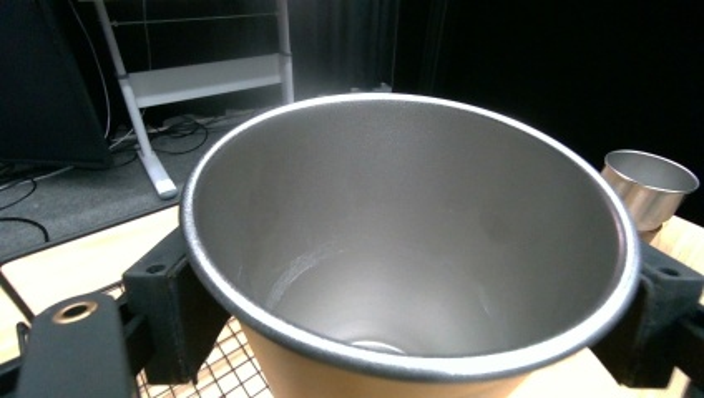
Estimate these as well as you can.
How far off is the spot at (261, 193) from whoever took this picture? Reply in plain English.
The depth is 8.6cm.
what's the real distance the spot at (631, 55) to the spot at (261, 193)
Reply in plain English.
Looks like 124.5cm.
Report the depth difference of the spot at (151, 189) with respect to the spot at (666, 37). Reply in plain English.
By about 62.1cm.
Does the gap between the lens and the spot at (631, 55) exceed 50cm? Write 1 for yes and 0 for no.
1
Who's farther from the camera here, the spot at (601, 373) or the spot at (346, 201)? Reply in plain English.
The spot at (601, 373), it's more distant.
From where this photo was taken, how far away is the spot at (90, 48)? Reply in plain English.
About 159.7cm.
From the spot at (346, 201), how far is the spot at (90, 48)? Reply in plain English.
I'd say 200.6cm.
